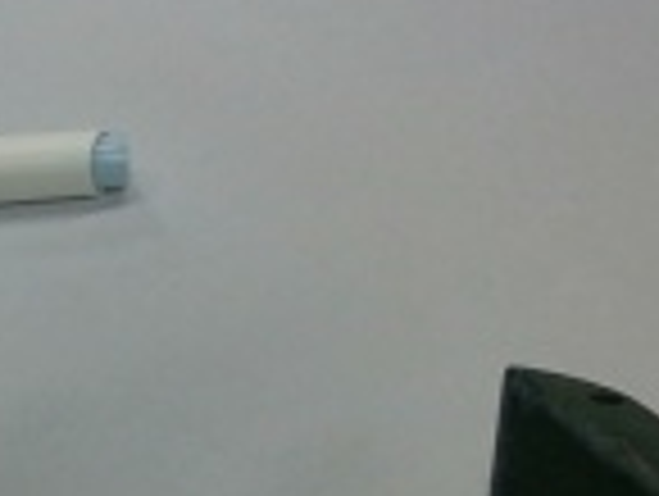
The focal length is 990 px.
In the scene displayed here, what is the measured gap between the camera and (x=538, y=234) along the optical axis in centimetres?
20.7

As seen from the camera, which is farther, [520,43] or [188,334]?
[520,43]

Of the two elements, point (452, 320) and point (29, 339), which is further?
point (452, 320)

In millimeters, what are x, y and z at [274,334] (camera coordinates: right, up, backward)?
(-10, -15, -176)

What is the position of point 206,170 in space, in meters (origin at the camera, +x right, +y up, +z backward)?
(-0.026, 0.016, -0.205)

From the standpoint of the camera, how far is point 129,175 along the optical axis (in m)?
0.200

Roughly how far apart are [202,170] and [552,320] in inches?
2.90

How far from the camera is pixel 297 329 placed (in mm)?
177

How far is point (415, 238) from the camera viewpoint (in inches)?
7.86

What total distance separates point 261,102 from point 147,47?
3.2 centimetres

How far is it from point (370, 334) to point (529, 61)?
0.100 meters

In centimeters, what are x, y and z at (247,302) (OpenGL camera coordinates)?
(-1.5, -1.0, -18.0)

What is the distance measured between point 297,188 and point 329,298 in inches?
1.20

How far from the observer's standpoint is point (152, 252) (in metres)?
0.185

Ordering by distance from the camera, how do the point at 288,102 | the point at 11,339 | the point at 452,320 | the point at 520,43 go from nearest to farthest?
the point at 11,339 < the point at 452,320 < the point at 288,102 < the point at 520,43

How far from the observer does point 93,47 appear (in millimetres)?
231

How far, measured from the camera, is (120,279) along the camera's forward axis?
0.179 metres

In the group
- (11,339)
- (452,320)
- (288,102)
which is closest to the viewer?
(11,339)

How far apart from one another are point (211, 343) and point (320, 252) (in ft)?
0.105

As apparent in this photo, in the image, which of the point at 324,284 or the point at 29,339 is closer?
the point at 29,339

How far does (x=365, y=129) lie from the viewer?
22.3 centimetres

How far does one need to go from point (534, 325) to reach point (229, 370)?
2.26 inches

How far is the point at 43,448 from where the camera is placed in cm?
14.9
